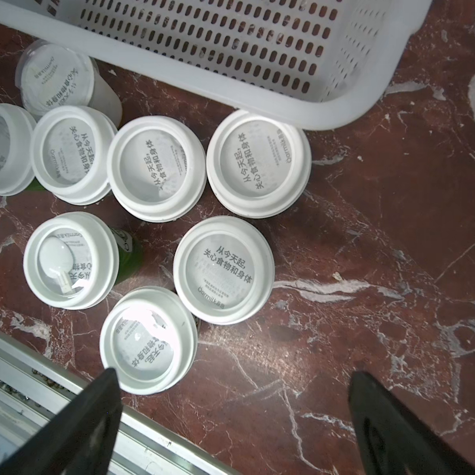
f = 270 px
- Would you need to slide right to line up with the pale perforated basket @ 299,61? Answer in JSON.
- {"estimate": true}
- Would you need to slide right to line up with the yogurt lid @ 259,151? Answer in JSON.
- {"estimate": true}
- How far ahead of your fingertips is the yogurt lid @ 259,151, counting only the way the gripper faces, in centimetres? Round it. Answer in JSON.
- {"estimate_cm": 13}
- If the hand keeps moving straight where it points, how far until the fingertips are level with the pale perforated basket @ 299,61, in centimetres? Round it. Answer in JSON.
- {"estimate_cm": 22}
